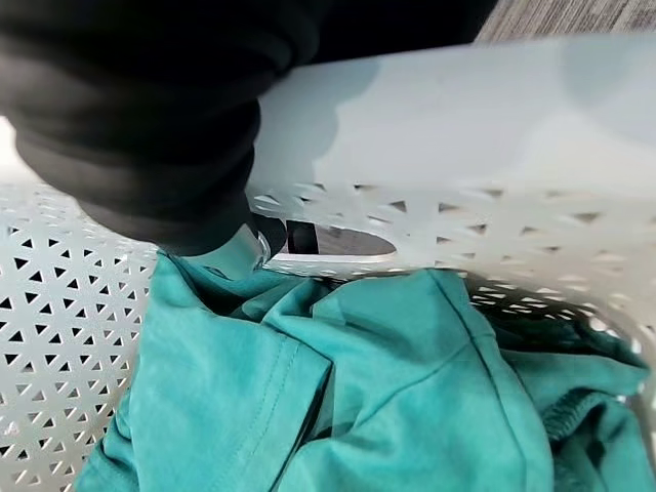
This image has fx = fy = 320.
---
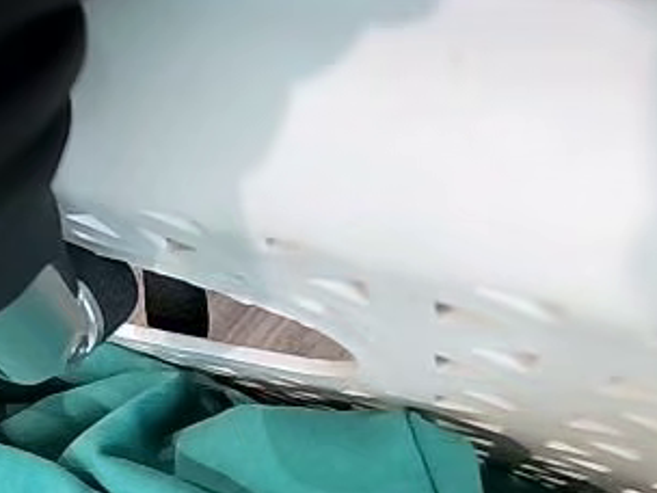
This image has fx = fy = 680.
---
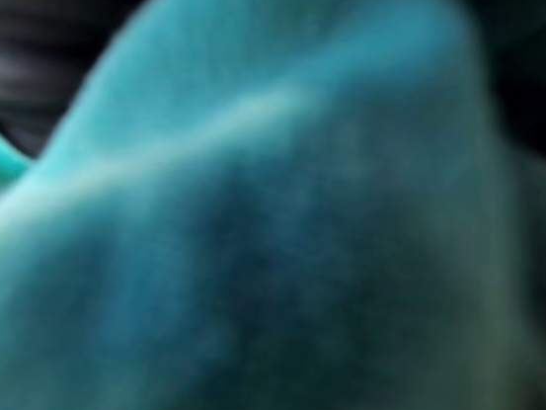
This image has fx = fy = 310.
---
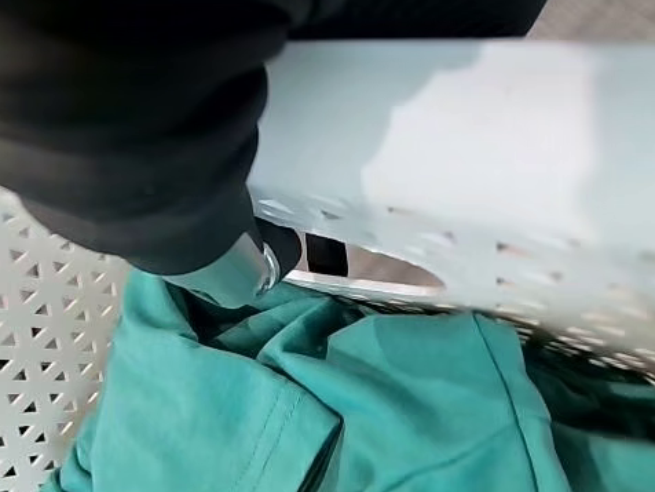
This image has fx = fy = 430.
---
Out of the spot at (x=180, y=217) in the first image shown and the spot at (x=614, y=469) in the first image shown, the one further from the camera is the spot at (x=614, y=469) in the first image shown.
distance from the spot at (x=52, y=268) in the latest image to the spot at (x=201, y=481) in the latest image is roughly 11.7 centimetres
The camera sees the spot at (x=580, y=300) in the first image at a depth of 11.3 centimetres.
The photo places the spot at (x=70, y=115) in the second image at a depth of 6.9 centimetres.
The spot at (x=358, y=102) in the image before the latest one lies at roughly 6.3 centimetres from the camera.
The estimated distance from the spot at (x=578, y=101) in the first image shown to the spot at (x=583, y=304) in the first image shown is 9.8 centimetres.
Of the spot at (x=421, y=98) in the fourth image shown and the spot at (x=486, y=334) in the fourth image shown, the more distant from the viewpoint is the spot at (x=486, y=334) in the fourth image shown.
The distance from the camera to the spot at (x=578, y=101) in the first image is 4.7 centimetres.
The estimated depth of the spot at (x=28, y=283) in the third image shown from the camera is 4.3 centimetres.
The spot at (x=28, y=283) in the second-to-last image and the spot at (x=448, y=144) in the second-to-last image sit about 8.5 centimetres from each other.
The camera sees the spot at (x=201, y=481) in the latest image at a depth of 14.2 centimetres.
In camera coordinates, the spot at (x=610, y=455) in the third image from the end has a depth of 10.4 centimetres.
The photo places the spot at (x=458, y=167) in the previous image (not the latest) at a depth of 7.2 centimetres.
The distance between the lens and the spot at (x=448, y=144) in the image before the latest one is 7.4 centimetres.
